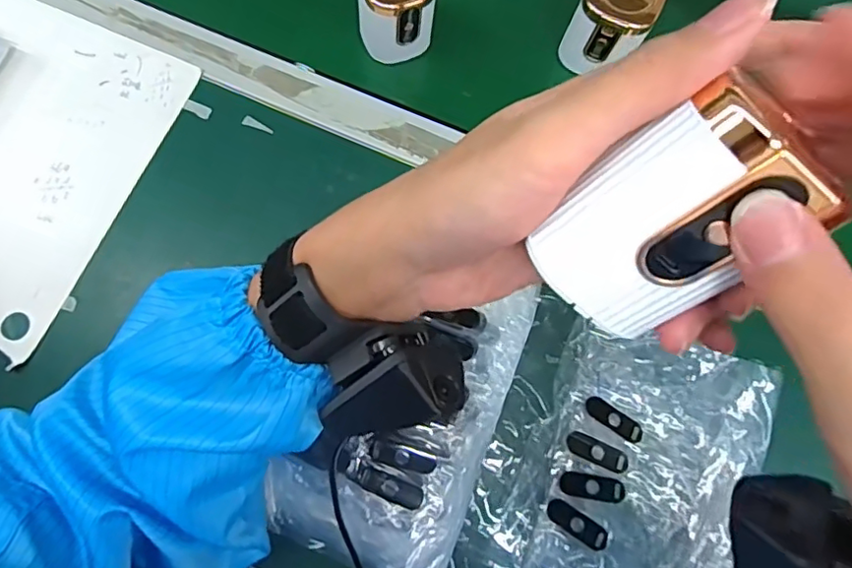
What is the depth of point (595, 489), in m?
0.364
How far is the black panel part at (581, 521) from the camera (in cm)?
36.8
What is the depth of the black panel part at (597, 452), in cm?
38.0
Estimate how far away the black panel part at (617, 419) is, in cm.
38.6
